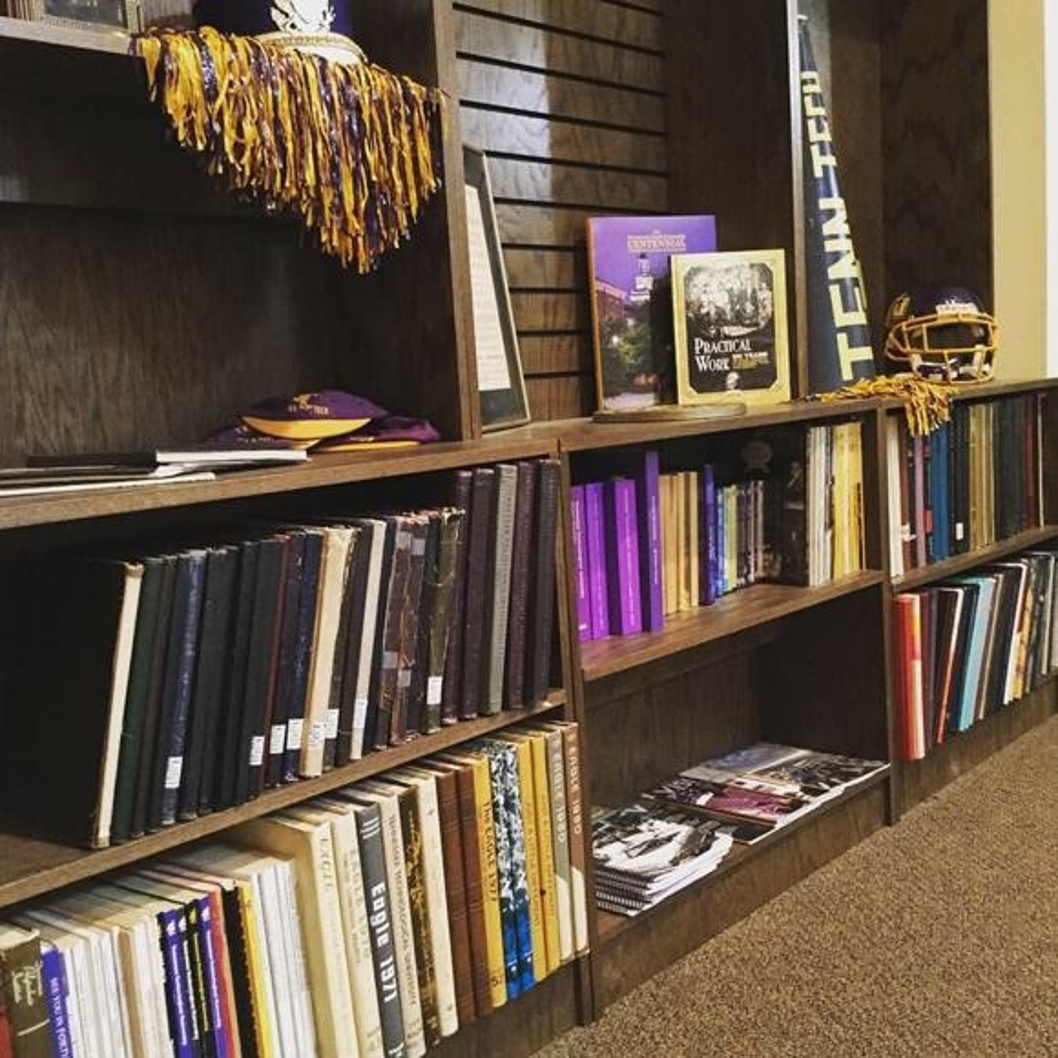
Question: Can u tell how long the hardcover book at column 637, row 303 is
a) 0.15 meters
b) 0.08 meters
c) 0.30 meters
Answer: c

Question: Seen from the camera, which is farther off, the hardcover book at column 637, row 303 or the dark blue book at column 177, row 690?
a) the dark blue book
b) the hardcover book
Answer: b

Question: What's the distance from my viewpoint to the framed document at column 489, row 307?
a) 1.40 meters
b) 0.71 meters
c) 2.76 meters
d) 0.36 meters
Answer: c

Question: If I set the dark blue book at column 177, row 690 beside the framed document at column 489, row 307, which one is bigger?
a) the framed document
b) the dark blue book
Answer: a

